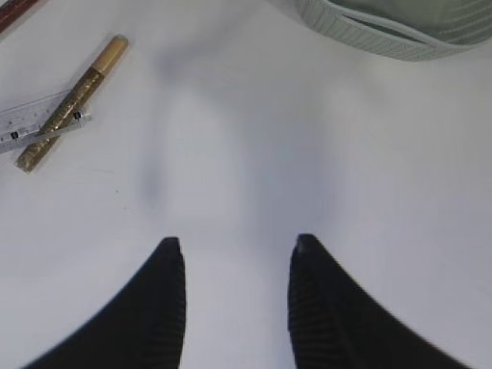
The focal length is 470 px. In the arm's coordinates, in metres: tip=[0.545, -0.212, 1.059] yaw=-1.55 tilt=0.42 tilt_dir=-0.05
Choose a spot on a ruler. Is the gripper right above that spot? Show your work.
Ruler: at (2, 130)
Where the gripper would land: (218, 179)
Offset right in the picture ≈ -0.172 m
Offset up in the picture ≈ 0.041 m
Picture right, in the arm's axes = (cos(yaw), sin(yaw)) = (cos(-1.55), sin(-1.55)) = (0.021, -1.000)
Picture up, in the arm's axes = (-sin(yaw), cos(yaw)) = (1.000, 0.021)
Move = offset right × picture right + offset up × picture up = -0.172 × (0.021, -1.000) + 0.041 × (1.000, 0.021) = (0.037, 0.173) m
Target = tip + move = (0.545, -0.212) + (0.037, 0.173) = (0.582, -0.039) m
Distance to move = √(0.037² + 0.173²) = 0.177 m
Lined up (within 0.02 m)? 0.177 ≥ 0.02, so no
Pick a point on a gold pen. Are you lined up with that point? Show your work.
Gold pen: at (72, 101)
Where the gripper would land: (218, 179)
Offset right in the picture ≈ -0.115 m
Offset up in the picture ≈ 0.063 m
Picture right, in the arm's axes = (cos(yaw), sin(yaw)) = (cos(-1.55), sin(-1.55)) = (0.021, -1.000)
Picture up, in the arm's axes = (-sin(yaw), cos(yaw)) = (1.000, 0.021)
Move = offset right × picture right + offset up × picture up = -0.115 × (0.021, -1.000) + 0.063 × (1.000, 0.021) = (0.061, 0.116) m
Target = tip + move = (0.545, -0.212) + (0.061, 0.116) = (0.606, -0.096) m
Distance to move = √(0.061² + 0.116²) = 0.131 m
Lined up (within 0.02 m)? 0.131 ≥ 0.02, so no
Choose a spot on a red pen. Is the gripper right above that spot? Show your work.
Red pen: at (0, 18)
Where the gripper would land: (218, 179)
Offset right in the picture ≈ -0.173 m
Offset up in the picture ≈ 0.131 m
Picture right, in the arm's axes = (cos(yaw), sin(yaw)) = (cos(-1.55), sin(-1.55)) = (0.021, -1.000)
Picture up, in the arm's axes = (-sin(yaw), cos(yaw)) = (1.000, 0.021)
Move = offset right × picture right + offset up × picture up = -0.173 × (0.021, -1.000) + 0.131 × (1.000, 0.021) = (0.127, 0.176) m
Target = tip + move = (0.545, -0.212) + (0.127, 0.176) = (0.672, -0.036) m
Distance to move = √(0.127² + 0.176²) = 0.217 m
Lined up (within 0.02 m)? 0.217 ≥ 0.02, so no
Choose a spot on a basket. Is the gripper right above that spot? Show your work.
Basket: at (392, 24)
Where the gripper would land: (218, 179)
Offset right in the picture ≈ 0.111 m
Offset up in the picture ≈ 0.105 m
Picture right, in the arm's axes = (cos(yaw), sin(yaw)) = (cos(-1.55), sin(-1.55)) = (0.021, -1.000)
Picture up, in the arm's axes = (-sin(yaw), cos(yaw)) = (1.000, 0.021)
Move = offset right × picture right + offset up × picture up = 0.111 × (0.021, -1.000) + 0.105 × (1.000, 0.021) = (0.107, -0.109) m
Target = tip + move = (0.545, -0.212) + (0.107, -0.109) = (0.652, -0.321) m
Distance to move = √(0.107² + (-0.109)²) = 0.153 m
Lined up (within 0.02 m)? 0.153 ≥ 0.02, so no
